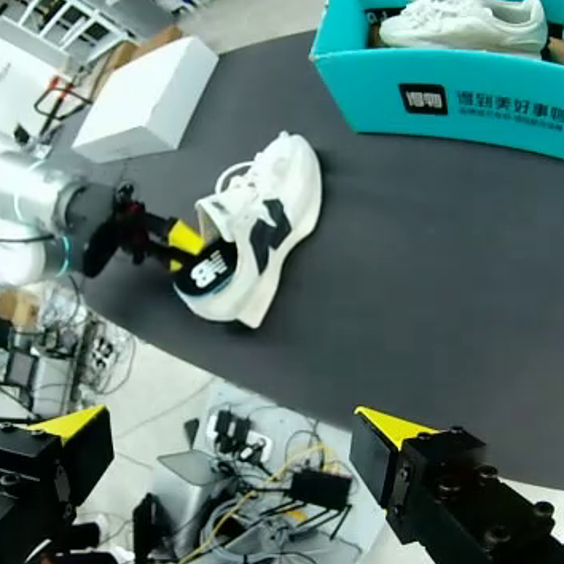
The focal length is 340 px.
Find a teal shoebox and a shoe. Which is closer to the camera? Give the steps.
Teal shoebox: at (427, 97), depth ≈ 30.2 cm
Shoe: at (260, 212), depth ≈ 41.4 cm
Depths: 30.2 < 41.4
Closer: teal shoebox
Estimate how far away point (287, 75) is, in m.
0.549
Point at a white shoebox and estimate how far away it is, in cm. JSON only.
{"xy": [141, 113], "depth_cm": 63.0}
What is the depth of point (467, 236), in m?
0.326
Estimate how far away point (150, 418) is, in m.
1.595
